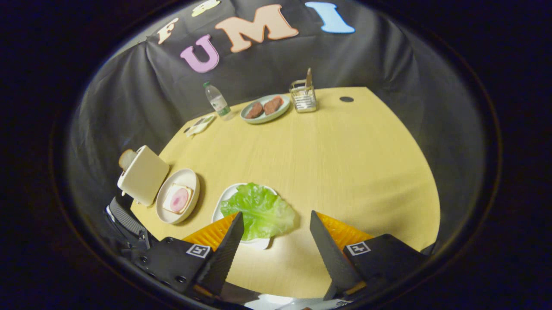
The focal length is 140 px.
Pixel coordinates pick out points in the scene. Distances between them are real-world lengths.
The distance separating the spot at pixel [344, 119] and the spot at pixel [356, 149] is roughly 14.8cm.
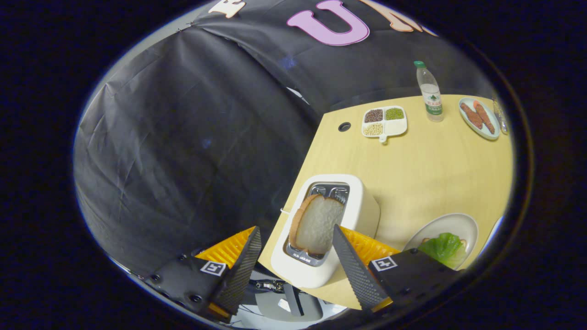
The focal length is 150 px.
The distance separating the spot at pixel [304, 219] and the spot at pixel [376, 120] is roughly 47.1cm.
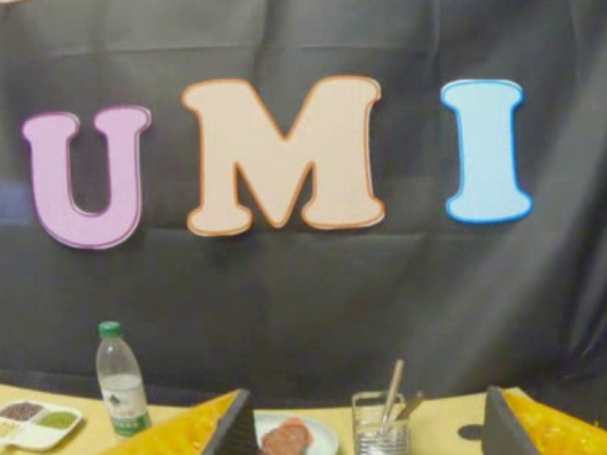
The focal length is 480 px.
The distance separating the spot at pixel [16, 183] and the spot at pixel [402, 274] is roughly 86.2cm.
